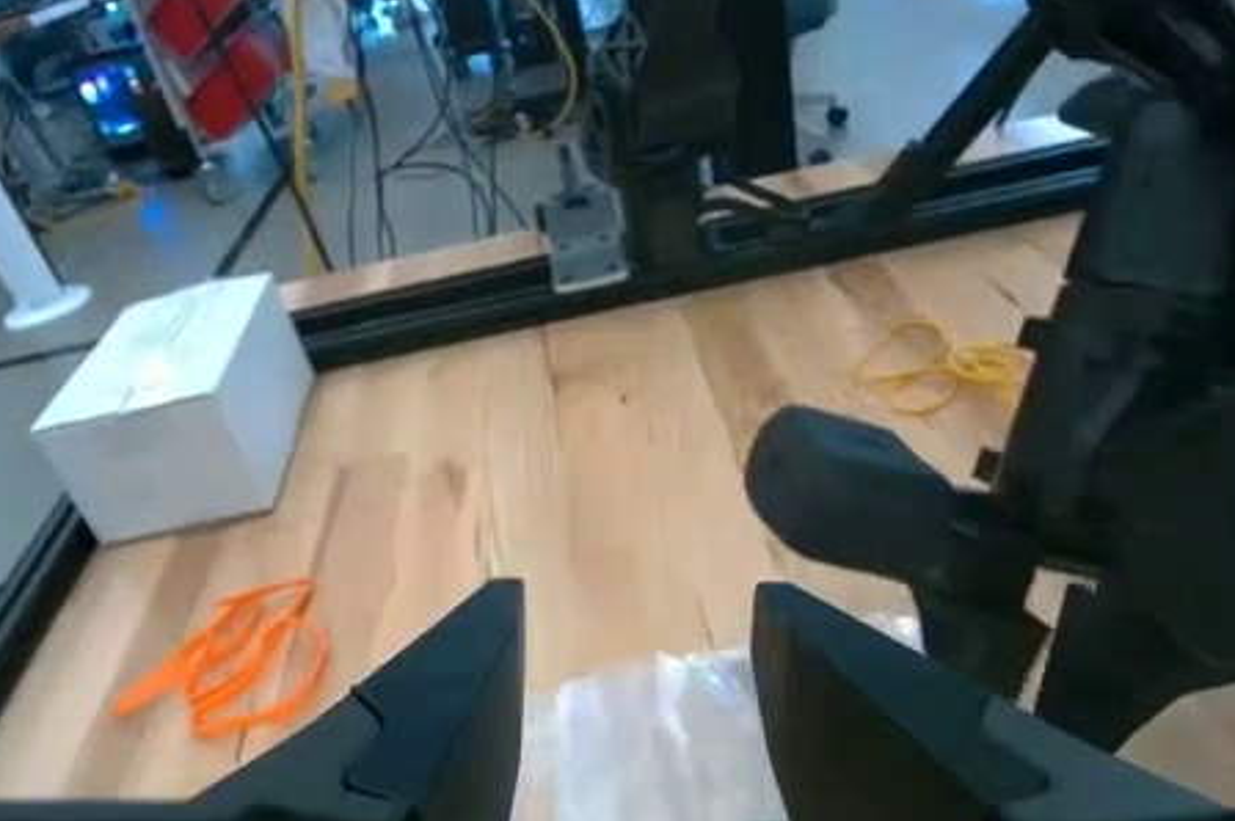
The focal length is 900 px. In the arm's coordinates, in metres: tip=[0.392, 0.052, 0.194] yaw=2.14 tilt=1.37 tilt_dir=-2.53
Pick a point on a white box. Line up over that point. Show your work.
White box: at (164, 431)
Going straight down, the gripper lands: below the picture
Offset right in the picture ~ -0.246 m
Offset up in the picture ~ 0.319 m
Picture right, in the arm's axes = (cos(yaw), sin(yaw)) = (cos(2.14), sin(2.14)) = (-0.539, 0.842)
Picture up, in the arm's axes = (-sin(yaw), cos(yaw)) = (-0.842, -0.539)
Move = offset right * picture right + offset up * picture up = -0.246 * (-0.539, 0.842) + 0.319 * (-0.842, -0.539) = (-0.136, -0.379) m
New position = tip + move = (0.392, 0.052) + (-0.136, -0.379) = (0.256, -0.327) m
Length of the move = sqrt((-0.136)**2 + (-0.379)**2) = 0.403 m
Already lined up (within 0.02 m)? 0.403 >= 0.02, so no
